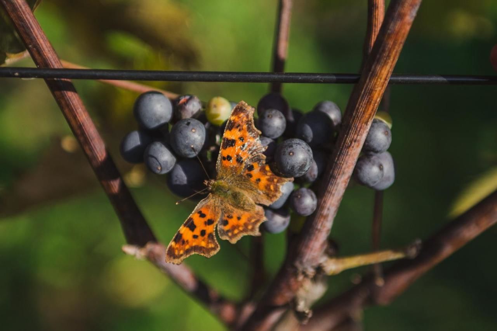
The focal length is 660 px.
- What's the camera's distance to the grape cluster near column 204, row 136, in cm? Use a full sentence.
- The distance from the camera to the grape cluster near column 204, row 136 is 18.6 cm.
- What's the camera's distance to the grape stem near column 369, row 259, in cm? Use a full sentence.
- The distance from the camera to the grape stem near column 369, row 259 is 20.2 cm.
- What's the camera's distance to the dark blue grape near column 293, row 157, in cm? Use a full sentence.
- The distance from the camera to the dark blue grape near column 293, row 157 is 17.5 cm.
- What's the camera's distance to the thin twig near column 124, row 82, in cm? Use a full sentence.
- The distance from the camera to the thin twig near column 124, row 82 is 21.2 cm.
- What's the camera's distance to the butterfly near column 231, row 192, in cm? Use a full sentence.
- The distance from the camera to the butterfly near column 231, row 192 is 19.1 cm.
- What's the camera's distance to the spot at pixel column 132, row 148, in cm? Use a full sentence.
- The distance from the camera to the spot at pixel column 132, row 148 is 19.4 cm.
